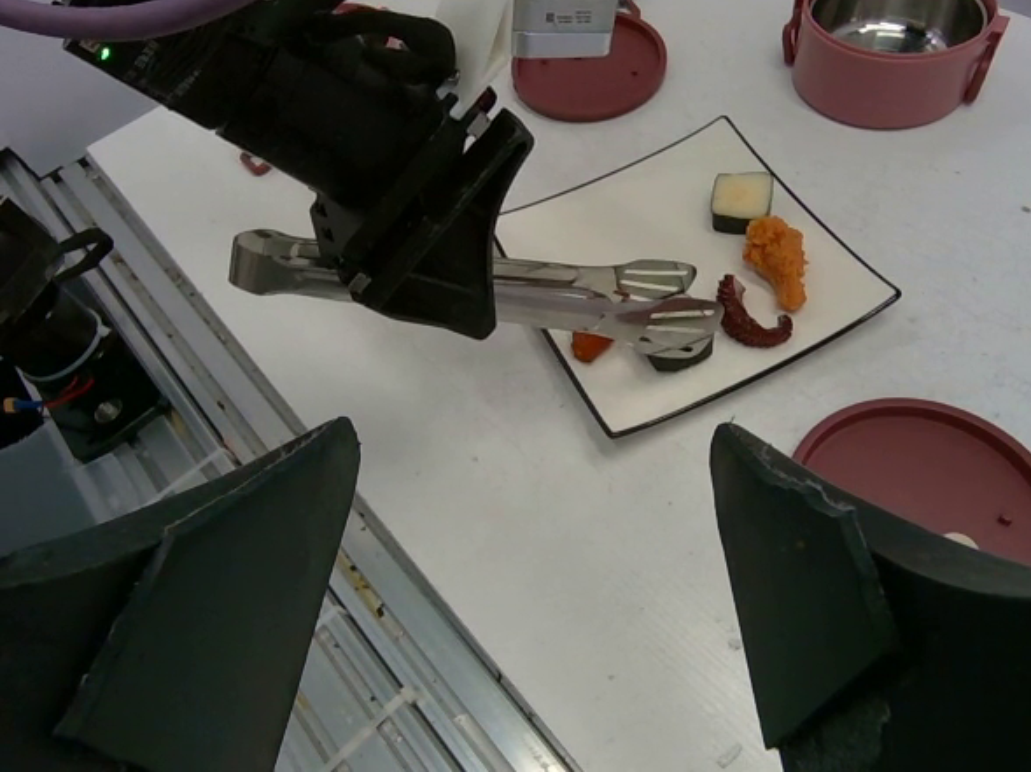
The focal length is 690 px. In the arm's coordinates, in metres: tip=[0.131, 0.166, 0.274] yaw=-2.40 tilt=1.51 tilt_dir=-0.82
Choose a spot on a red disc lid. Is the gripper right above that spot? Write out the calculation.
Red disc lid: pixel (939, 466)
Going straight down, the gripper lands at: (615, 678)
Gap right in the picture: about 0.192 m
Gap up in the picture: about 0.108 m
Picture right, in the arm's axes = (cos(yaw), sin(yaw)) = (cos(-2.40), sin(-2.40)) = (-0.737, -0.675)
Picture up, in the arm's axes = (-sin(yaw), cos(yaw)) = (0.675, -0.737)
Move = gap right * picture right + gap up * picture up = 0.192 * (-0.737, -0.675) + 0.108 * (0.675, -0.737) = (-0.069, -0.209) m
Goal = tip + move = (0.131, 0.166) + (-0.069, -0.209) = (0.062, -0.043) m
Length of the move = sqrt((-0.069)^2 + (-0.209)^2) = 0.220 m
Lined up (within 0.02 m)? 0.220 >= 0.02, so no
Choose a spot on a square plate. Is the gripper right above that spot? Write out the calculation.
Square plate: pixel (643, 210)
Going straight down, the gripper lands at: (615, 678)
Gap right in the picture: about 0.035 m
Gap up in the picture: about 0.327 m
Picture right, in the arm's axes = (cos(yaw), sin(yaw)) = (cos(-2.40), sin(-2.40)) = (-0.737, -0.675)
Picture up, in the arm's axes = (-sin(yaw), cos(yaw)) = (0.675, -0.737)
Move = gap right * picture right + gap up * picture up = 0.035 * (-0.737, -0.675) + 0.327 * (0.675, -0.737) = (0.195, -0.265) m
Goal = tip + move = (0.131, 0.166) + (0.195, -0.265) = (0.326, -0.099) m
Length of the move = sqrt(0.195^2 + (-0.265)^2) = 0.329 m
Lined up (within 0.02 m)? 0.329 >= 0.02, so no
